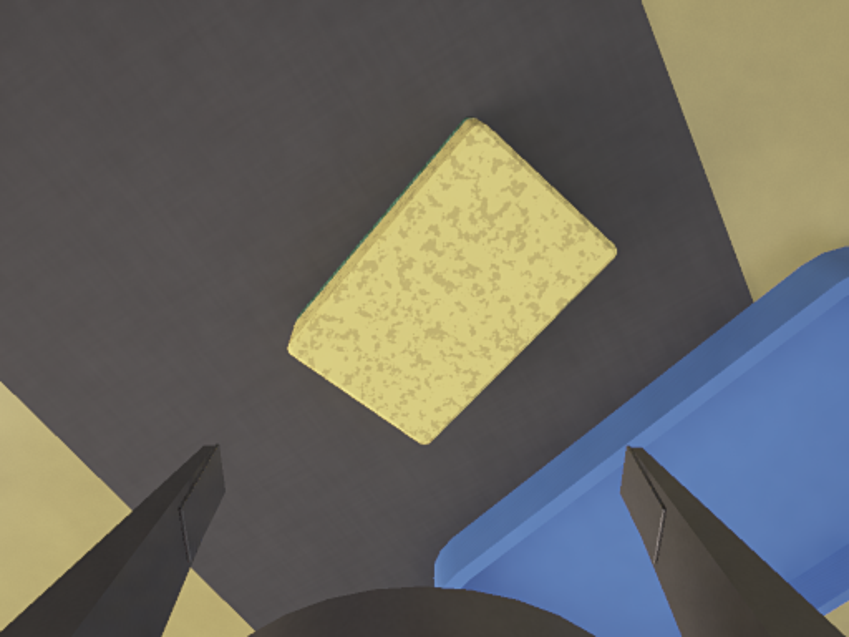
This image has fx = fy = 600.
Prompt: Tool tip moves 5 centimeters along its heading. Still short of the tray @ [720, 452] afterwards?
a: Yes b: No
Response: a

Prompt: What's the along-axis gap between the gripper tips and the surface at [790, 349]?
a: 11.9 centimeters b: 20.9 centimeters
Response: a

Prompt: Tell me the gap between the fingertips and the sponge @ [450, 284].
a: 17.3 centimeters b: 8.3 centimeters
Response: b

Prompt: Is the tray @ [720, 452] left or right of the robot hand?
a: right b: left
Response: a

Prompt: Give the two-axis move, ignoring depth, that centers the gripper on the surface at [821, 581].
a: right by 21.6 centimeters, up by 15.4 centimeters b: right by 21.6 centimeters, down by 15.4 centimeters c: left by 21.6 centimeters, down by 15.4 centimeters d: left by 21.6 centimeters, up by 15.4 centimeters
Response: b

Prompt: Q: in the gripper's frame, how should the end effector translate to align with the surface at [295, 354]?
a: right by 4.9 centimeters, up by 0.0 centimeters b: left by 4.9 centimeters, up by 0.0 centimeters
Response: b

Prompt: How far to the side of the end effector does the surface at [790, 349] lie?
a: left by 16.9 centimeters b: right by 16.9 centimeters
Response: b

